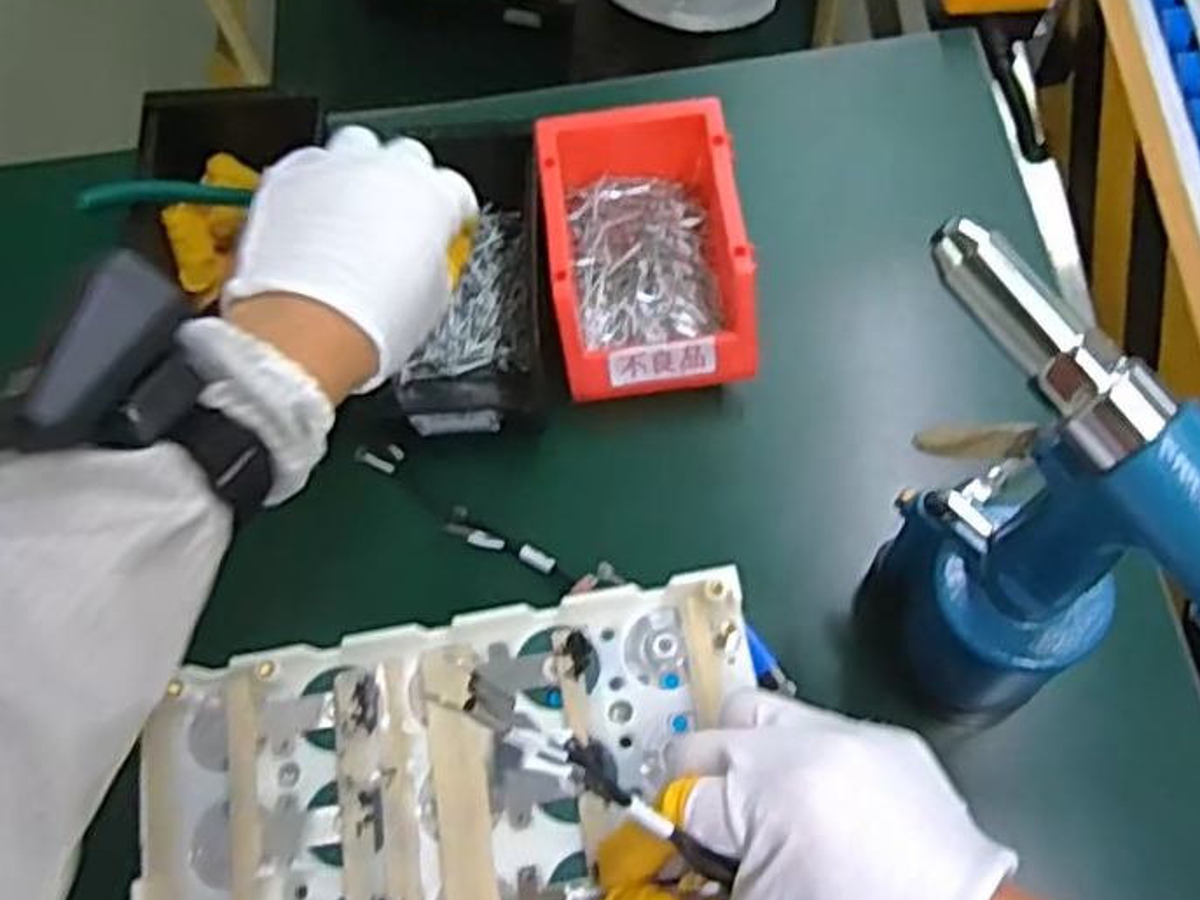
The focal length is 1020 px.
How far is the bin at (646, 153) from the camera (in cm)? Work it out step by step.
Endpoints: (630, 107), (668, 393)
Real size ≈ 16.8 cm
Size in pixels = √((668 - 630)² + (393 - 107)²) = 289 px
Distance = focal length · real size / size in pixels = 1020 · 16.8 / 289 = 59.3 cm
